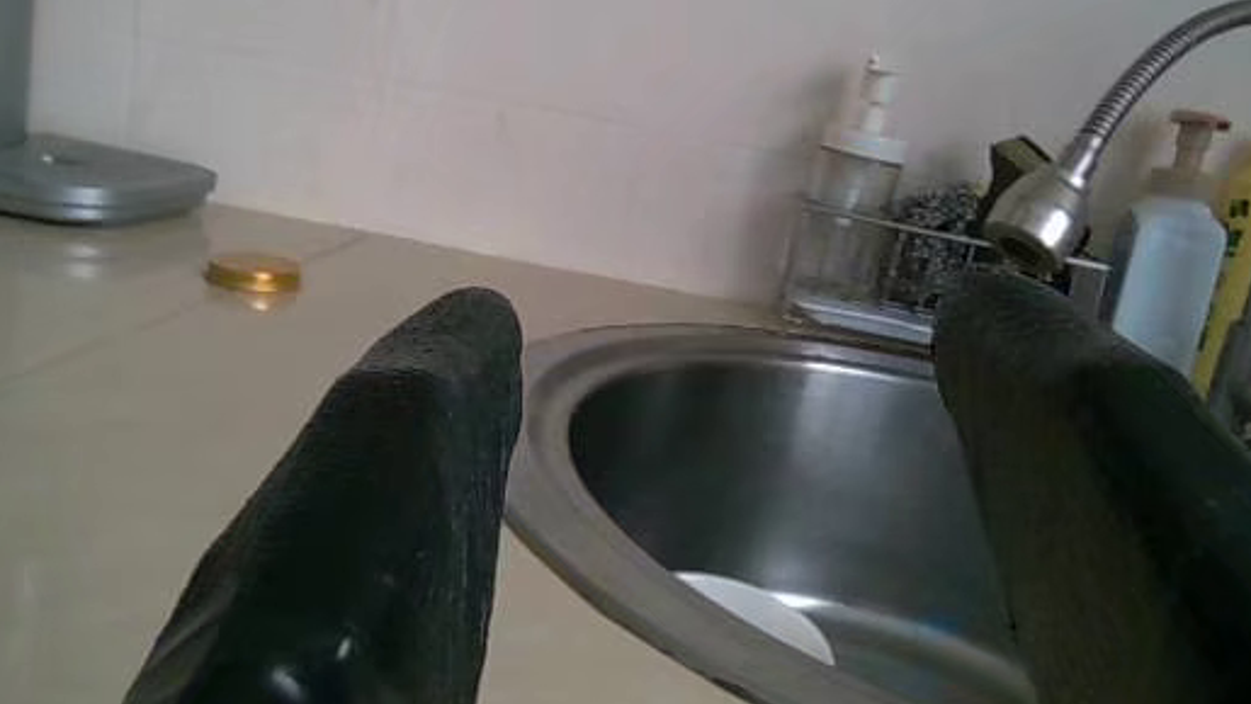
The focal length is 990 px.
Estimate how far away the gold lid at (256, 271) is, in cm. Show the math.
Physical size: about 4.9 cm
Opposite edges: (205, 271), (299, 271)
Size in the image = 299 - 205 = 94 px
Distance = focal length * physical size / size in the image = 990 * 4.9 / 94 = 51.6 cm
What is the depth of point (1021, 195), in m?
0.484
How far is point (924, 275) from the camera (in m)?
0.665
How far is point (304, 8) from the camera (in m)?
0.722
